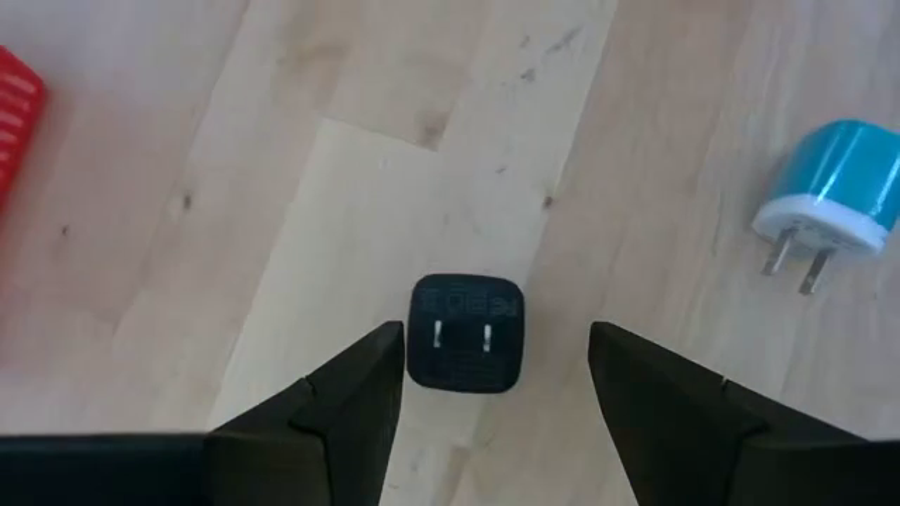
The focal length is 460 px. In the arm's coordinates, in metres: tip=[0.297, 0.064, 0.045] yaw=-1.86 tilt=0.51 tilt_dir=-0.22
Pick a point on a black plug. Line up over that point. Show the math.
Black plug: at (464, 333)
Where the gripper would land: (494, 337)
Offset right in the image ≈ -0.008 m
Offset up in the image ≈ 0.001 m
Image right, in the arm's axes = (cos(yaw), sin(yaw)) = (cos(-1.86), sin(-1.86)) = (-0.285, -0.958)
Image up, in the arm's axes = (-sin(yaw), cos(yaw)) = (0.958, -0.285)
Move = offset right × image right + offset up × image up = -0.008 × (-0.285, -0.958) + 0.001 × (0.958, -0.285) = (0.003, 0.007) m
Target = tip + move = (0.297, 0.064) + (0.003, 0.007) = (0.300, 0.071) m
Distance to move = √(0.003² + 0.007²) = 0.008 m
Lined up before the move (within 0.02 m)? 0.008 < 0.02, so yes
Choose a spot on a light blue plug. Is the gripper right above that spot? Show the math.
Light blue plug: at (833, 190)
Where the gripper would land: (494, 337)
Offset right in the image ≈ 0.100 m
Offset up in the image ≈ 0.042 m
Image right, in the arm's axes = (cos(yaw), sin(yaw)) = (cos(-1.86), sin(-1.86)) = (-0.285, -0.958)
Image up, in the arm's axes = (-sin(yaw), cos(yaw)) = (0.958, -0.285)
Move = offset right × image right + offset up × image up = 0.100 × (-0.285, -0.958) + 0.042 × (0.958, -0.285) = (0.012, -0.108) m
Target = tip + move = (0.297, 0.064) + (0.012, -0.108) = (0.309, -0.044) m
Distance to move = √(0.012² + (-0.108)²) = 0.109 m
Lined up (within 0.02 m)? 0.109 ≥ 0.02, so no
